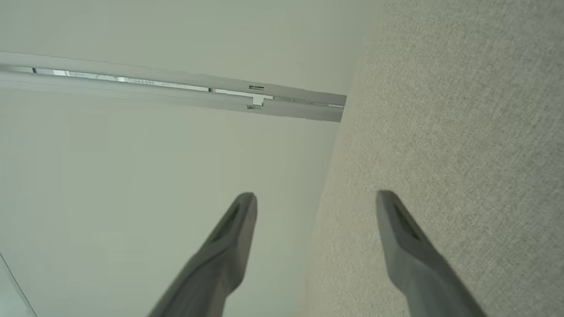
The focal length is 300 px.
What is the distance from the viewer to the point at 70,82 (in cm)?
68.3

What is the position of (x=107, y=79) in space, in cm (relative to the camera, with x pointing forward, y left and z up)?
(69.7, 38.0, 17.3)

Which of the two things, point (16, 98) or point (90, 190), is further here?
point (90, 190)

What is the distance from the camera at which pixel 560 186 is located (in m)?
0.12

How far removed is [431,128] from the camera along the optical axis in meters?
0.21

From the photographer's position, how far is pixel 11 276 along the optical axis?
93.2 centimetres

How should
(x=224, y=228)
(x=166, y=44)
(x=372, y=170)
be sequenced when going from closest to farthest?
(x=224, y=228)
(x=372, y=170)
(x=166, y=44)

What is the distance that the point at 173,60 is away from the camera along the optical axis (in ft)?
2.30

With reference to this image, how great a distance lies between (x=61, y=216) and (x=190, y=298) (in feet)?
3.17

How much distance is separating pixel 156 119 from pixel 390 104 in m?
0.62

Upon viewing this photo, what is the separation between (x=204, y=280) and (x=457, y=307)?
5.8 centimetres

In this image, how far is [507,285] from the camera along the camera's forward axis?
13.6 cm

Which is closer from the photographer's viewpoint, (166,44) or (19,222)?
(166,44)

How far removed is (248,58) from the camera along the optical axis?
0.71 metres

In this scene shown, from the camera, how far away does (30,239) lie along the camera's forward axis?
867 millimetres

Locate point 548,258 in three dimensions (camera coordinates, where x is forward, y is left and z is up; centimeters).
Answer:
(11.9, -11.6, -4.3)

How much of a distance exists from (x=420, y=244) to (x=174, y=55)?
28.15 inches

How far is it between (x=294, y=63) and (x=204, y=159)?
1.097ft

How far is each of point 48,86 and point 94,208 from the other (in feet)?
1.08

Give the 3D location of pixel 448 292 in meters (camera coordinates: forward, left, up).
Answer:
(0.064, -0.038, -0.030)

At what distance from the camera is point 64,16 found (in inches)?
25.07

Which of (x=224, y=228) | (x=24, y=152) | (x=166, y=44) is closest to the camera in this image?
(x=224, y=228)

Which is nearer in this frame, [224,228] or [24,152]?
[224,228]
